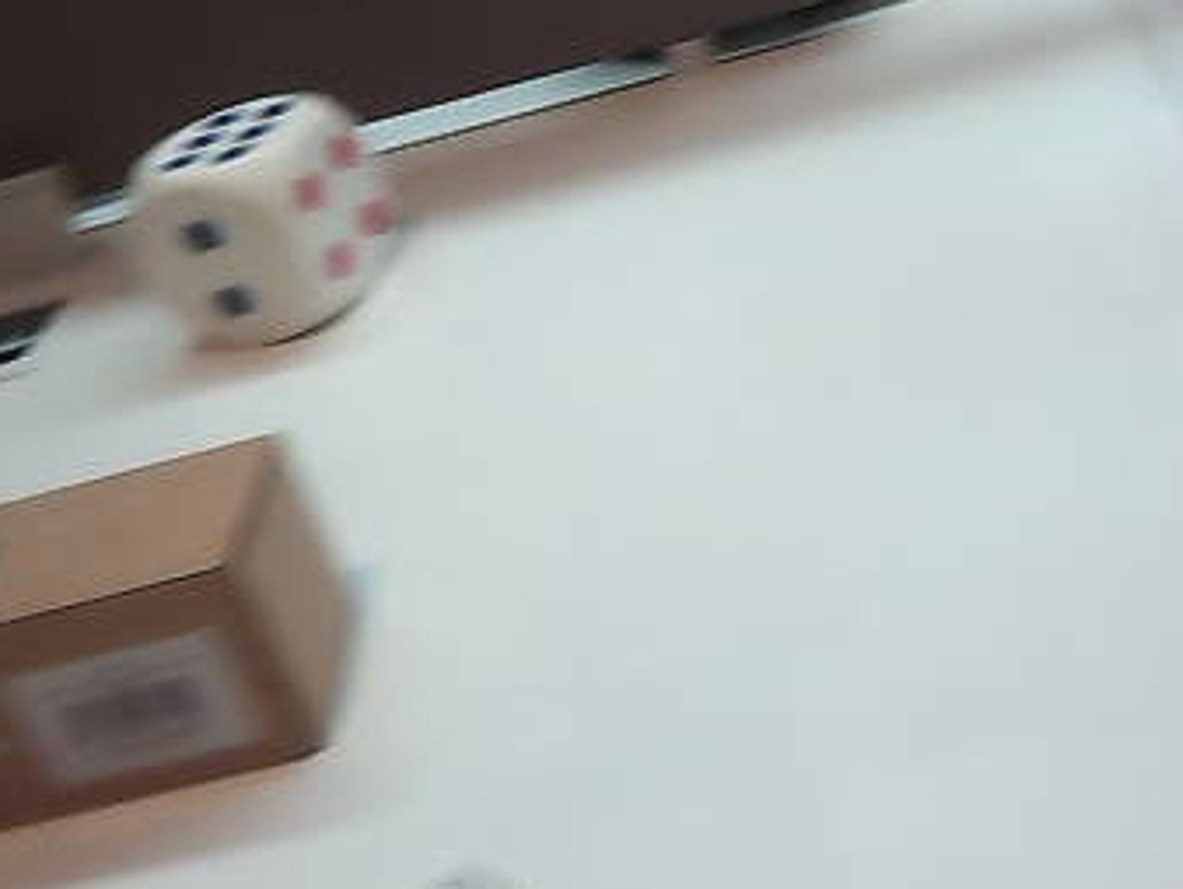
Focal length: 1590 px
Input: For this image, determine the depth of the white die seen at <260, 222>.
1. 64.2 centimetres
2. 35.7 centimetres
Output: 1. 64.2 centimetres
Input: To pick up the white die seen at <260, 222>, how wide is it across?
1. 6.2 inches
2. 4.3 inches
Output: 2. 4.3 inches
